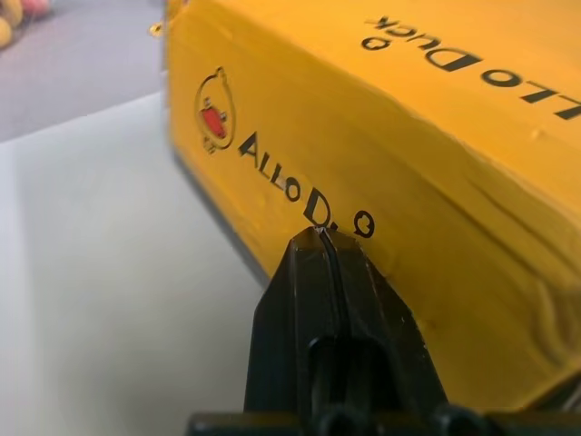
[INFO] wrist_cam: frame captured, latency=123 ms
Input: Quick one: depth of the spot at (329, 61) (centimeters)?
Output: 8.7cm.
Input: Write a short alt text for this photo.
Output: Black gripper in front of a yellow Allo Duck package
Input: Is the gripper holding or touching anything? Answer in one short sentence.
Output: The closed black gripper isn't holding anything, though its tip is at or very near the side of the yellow package.
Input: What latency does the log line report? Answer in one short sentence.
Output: The log line reports a latency of 123 ms.
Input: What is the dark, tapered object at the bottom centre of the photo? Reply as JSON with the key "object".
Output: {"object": "robot gripper"}
